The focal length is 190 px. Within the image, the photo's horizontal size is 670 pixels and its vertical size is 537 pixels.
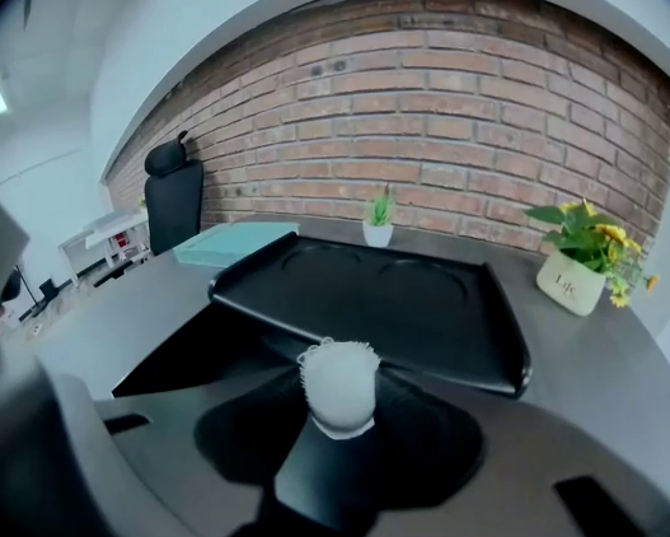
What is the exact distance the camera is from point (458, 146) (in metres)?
0.36

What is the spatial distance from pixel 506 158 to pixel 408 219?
29.3 centimetres

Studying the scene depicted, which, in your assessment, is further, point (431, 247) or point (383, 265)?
point (431, 247)

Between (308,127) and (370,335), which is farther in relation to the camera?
(308,127)

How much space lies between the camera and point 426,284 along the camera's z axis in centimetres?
16.0

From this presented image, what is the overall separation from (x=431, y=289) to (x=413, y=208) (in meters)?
0.39

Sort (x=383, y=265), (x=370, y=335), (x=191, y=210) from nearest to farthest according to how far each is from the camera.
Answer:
(x=370, y=335) → (x=383, y=265) → (x=191, y=210)

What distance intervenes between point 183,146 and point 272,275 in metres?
0.91

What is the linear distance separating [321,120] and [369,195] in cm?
25.7

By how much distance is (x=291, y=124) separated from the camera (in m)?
0.50

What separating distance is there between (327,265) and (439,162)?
0.41 metres

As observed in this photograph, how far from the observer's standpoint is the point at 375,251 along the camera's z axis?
0.22 metres

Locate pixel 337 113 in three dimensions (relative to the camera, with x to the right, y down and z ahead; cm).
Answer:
(0.3, -41.7, 43.8)

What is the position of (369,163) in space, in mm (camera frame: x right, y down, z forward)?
(90, -281, 471)

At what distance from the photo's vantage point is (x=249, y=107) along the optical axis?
52.3 cm

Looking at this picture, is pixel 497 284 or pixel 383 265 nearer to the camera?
pixel 497 284

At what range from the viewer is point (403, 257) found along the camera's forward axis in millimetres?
198

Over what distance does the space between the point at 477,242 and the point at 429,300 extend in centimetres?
40.8

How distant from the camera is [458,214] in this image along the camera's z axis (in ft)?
1.41

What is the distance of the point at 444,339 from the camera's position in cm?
11.0

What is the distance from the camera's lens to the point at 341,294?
0.15 metres

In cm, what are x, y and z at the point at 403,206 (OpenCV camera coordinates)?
(18.3, -16.7, 48.4)

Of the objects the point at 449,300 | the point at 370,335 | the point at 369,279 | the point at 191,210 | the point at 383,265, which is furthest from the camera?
the point at 191,210
